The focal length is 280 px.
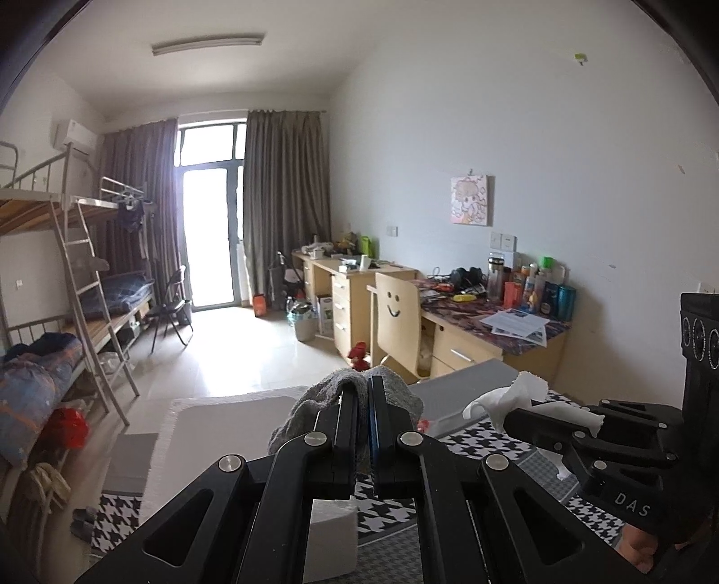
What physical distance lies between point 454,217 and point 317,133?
2.772 meters

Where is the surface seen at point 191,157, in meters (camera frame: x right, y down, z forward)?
(-2.279, -2.074, 2.753)

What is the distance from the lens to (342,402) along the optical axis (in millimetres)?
98

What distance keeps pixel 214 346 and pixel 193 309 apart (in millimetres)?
1329

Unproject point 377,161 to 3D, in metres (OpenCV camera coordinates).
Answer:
(0.145, -1.426, 2.323)

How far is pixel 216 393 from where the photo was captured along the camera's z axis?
169.6 cm

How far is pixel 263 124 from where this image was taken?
2.874 m

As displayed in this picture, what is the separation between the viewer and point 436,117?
1.518 meters

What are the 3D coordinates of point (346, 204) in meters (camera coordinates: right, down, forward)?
(-0.177, -1.279, 3.085)

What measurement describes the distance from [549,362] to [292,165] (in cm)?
357.1

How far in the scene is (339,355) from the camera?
2.333 metres

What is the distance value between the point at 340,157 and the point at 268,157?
0.964 meters

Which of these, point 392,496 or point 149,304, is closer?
point 392,496

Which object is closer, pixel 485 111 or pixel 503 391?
pixel 503 391

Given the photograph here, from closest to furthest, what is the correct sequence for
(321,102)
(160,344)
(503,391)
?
(503,391) < (160,344) < (321,102)

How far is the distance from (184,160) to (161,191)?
1.816 feet

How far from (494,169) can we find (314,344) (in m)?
2.052

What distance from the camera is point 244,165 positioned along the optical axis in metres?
2.971

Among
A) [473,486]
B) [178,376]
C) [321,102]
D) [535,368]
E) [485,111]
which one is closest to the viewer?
[473,486]

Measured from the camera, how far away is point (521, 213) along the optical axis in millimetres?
1161

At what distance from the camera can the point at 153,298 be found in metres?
2.718

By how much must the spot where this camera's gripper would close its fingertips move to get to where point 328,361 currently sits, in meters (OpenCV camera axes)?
(-0.274, 0.362, 2.107)

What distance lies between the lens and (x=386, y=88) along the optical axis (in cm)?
192.9

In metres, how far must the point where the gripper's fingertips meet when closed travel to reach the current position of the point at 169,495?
0.197

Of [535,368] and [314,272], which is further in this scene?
[314,272]

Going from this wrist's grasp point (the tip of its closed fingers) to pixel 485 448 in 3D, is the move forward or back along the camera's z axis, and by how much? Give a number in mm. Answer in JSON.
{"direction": "forward", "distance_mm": 262}

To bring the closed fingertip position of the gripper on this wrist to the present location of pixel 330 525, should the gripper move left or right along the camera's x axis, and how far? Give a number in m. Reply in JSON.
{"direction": "left", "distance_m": 0.022}
